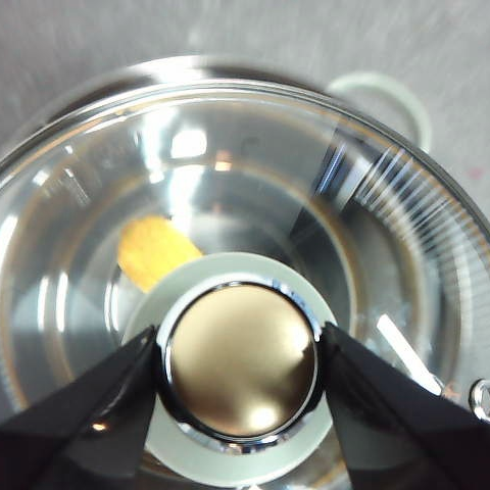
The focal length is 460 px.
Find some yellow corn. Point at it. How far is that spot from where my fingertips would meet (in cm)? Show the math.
Where the fingertips would meet: at (244, 356), depth ≈ 12.3 cm
Yellow corn: at (153, 250), depth ≈ 27.7 cm
Ahead = object depth - fingertip depth = 27.7 - 12.3 = 15.4 cm
Right of the fingertips ≈ -5.3 cm
Down from the fingertips ≈ -2.7 cm
Straight-line distance = √(ahead² + right² + down²) = √(15.4² + (-5.3)² + (-2.7)²) = 16.5 cm
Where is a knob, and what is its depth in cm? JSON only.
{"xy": [240, 359], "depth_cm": 11.3}
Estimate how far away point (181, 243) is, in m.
0.281
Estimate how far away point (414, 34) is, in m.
0.432
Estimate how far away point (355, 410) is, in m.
0.099
